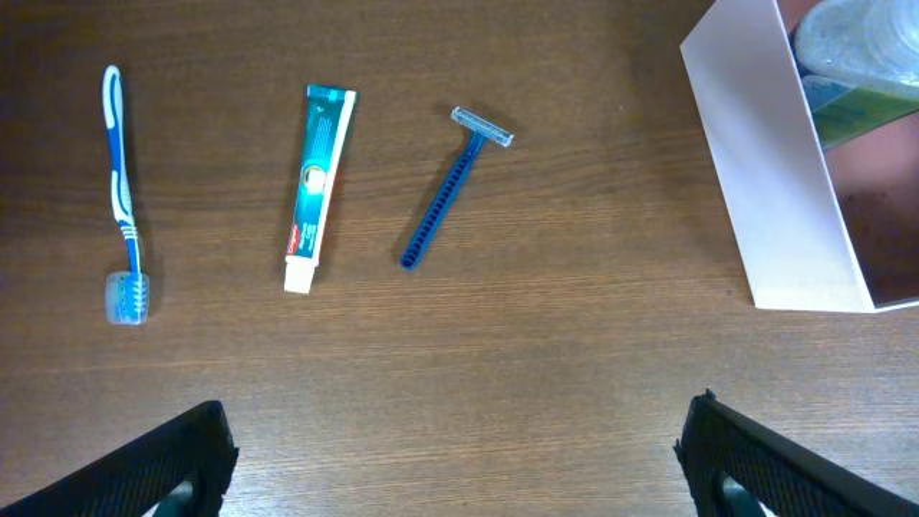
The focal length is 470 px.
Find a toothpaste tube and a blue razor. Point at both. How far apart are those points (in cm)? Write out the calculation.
Toothpaste tube: at (330, 101), depth ≈ 32.7 cm
Blue razor: at (483, 128), depth ≈ 31.5 cm
Offset across the image ≈ 10.9 cm
Depth offset = 32.7 - 31.5 = 1.2 cm
Straight-line distance = √(offset across the image² + depth offset²) = √(10.9² + 1.2²) = 11.0 cm
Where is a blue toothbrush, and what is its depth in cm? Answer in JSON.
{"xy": [125, 282], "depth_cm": 31.7}
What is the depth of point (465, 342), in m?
0.315
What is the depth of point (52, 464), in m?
0.321
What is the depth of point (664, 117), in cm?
32.3
